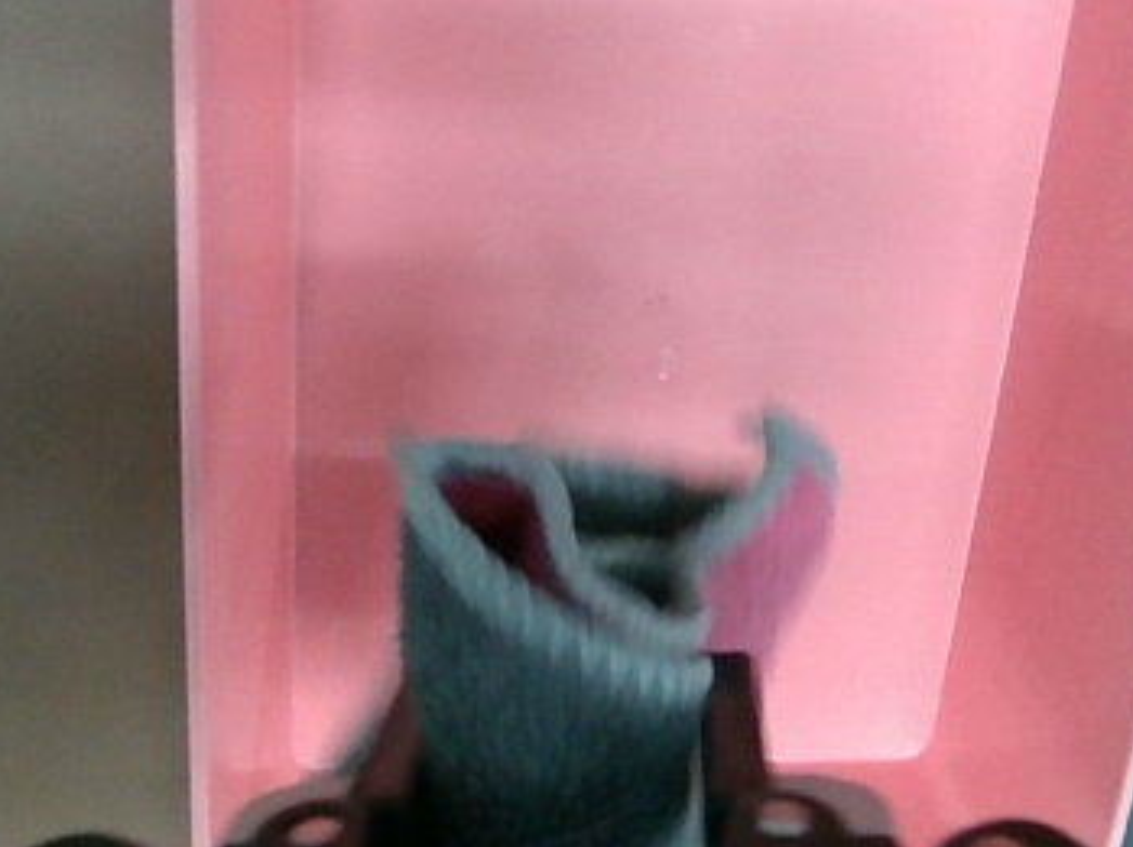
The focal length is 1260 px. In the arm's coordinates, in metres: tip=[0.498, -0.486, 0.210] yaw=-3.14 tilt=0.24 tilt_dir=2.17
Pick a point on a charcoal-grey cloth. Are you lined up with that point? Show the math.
Charcoal-grey cloth: at (550, 709)
Spot straight below the gripper: (584, 715)
Gap right in the image ≈ -0.005 m
Gap up in the image ≈ 0.025 m
Image right, in the arm's axes = (cos(yaw), sin(yaw)) = (cos(-3.14), sin(-3.14)) = (-1.000, -0.002)
Image up, in the arm's axes = (-sin(yaw), cos(yaw)) = (0.002, -1.000)
Move = gap right * image right + gap up * image up = -0.005 * (-1.000, -0.002) + 0.025 * (0.002, -1.000) = (0.005, -0.025) m
Goal = tip + move = (0.498, -0.486) + (0.005, -0.025) = (0.503, -0.511) m
Length of the move = sqrt(0.005^2 + (-0.025)^2) = 0.025 m
Lined up (within 0.02 m)? 0.025 >= 0.02, so no
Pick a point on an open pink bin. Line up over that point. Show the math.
Open pink bin: at (1046, 287)
Spot straight below the gripper: (584, 715)
Gap right in the image ≈ 0.158 m
Gap up in the image ≈ -0.019 m (measured in the arm's xy plane; from this camera angle, the point appears above the landing spot)
Image right, in the arm's axes = (cos(yaw), sin(yaw)) = (cos(-3.14), sin(-3.14)) = (-1.000, -0.002)
Image up, in the arm's axes = (-sin(yaw), cos(yaw)) = (0.002, -1.000)
Move = gap right * image right + gap up * image up = 0.158 * (-1.000, -0.002) + (-0.019) * (0.002, -1.000) = (-0.158, 0.019) m
Goal = tip + move = (0.498, -0.486) + (-0.158, 0.019) = (0.340, -0.467) m
Length of the move = sqrt((-0.158)^2 + 0.019^2) = 0.159 m
Lined up already (within 0.02 m)? 0.159 >= 0.02, so no
